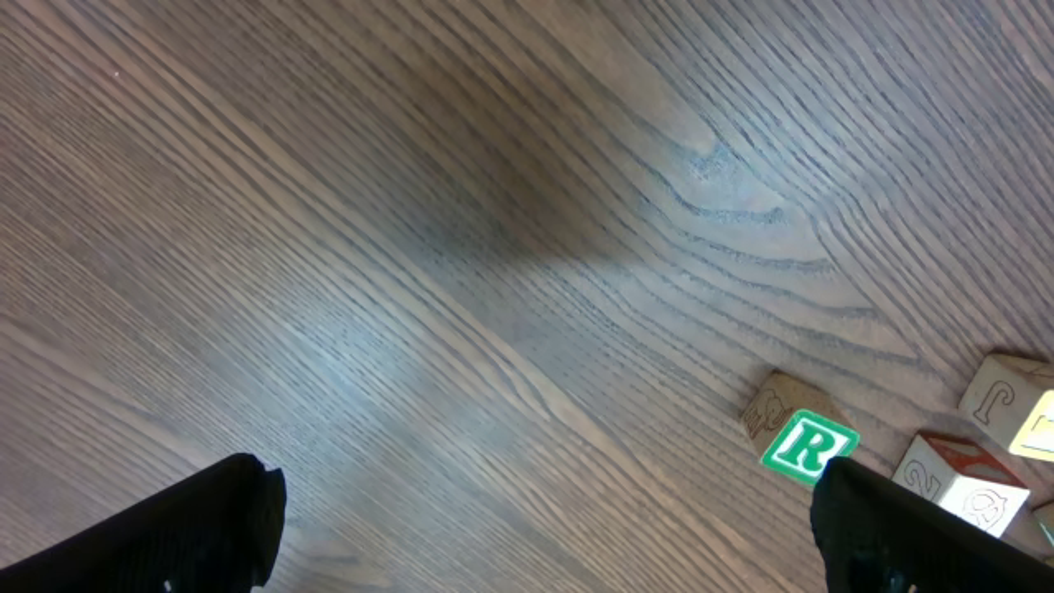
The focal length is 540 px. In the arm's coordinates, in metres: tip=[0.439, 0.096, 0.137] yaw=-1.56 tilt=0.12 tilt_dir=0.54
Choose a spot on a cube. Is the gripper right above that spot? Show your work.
Cube: at (799, 430)
Spot straight below the gripper: (549, 261)
Gap right in the picture ≈ 0.103 m
Gap up in the picture ≈ -0.059 m
Picture right, in the arm's axes = (cos(yaw), sin(yaw)) = (cos(-1.56), sin(-1.56)) = (0.011, -1.000)
Picture up, in the arm's axes = (-sin(yaw), cos(yaw)) = (1.000, 0.011)
Move = gap right × picture right + gap up × picture up = 0.103 × (0.011, -1.000) + (-0.059) × (1.000, 0.011) = (-0.058, -0.104) m
New position = tip + move = (0.439, 0.096) + (-0.058, -0.104) = (0.381, -0.008) m
Length of the move = √((-0.058)² + (-0.104)²) = 0.119 m
Lined up (within 0.02 m)? 0.119 ≥ 0.02, so no
